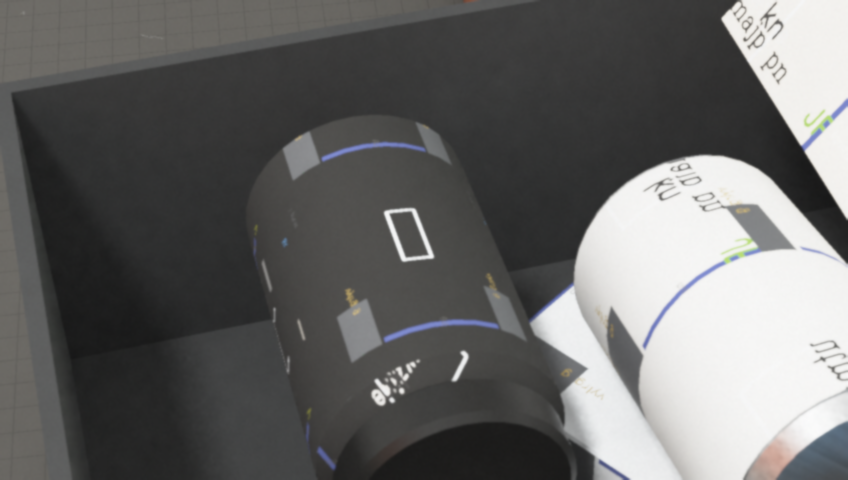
What's the distance from my viewpoint to pixel (415, 222)? Measure in millimetres.
Approximately 498 mm.
What's the distance from my viewpoint to pixel (112, 202)? Measure in millimetres.
Approximately 588 mm.
What's the distance from my viewpoint to pixel (766, 253)? Measure in millimetres.
Approximately 461 mm.
